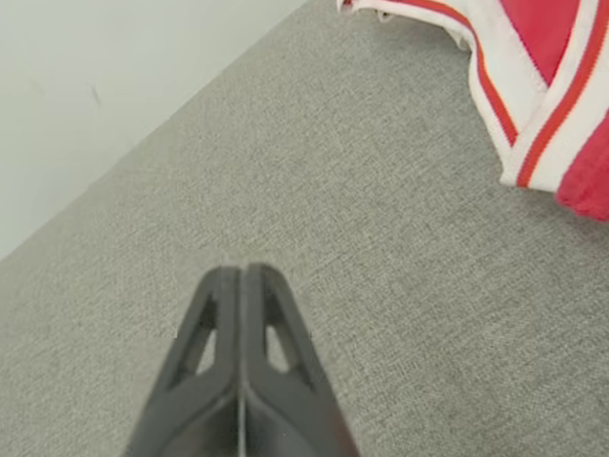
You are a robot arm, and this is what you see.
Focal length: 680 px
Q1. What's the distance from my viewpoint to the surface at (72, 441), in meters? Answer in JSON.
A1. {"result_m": 0.266}

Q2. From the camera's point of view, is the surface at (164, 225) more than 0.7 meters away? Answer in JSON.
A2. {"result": false}

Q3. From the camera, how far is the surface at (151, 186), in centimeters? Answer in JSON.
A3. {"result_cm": 38.6}

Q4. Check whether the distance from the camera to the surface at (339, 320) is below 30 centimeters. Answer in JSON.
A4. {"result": true}

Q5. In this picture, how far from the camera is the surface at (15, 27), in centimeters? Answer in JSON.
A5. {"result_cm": 57.7}

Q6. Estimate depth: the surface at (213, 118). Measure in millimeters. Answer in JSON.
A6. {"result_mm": 405}

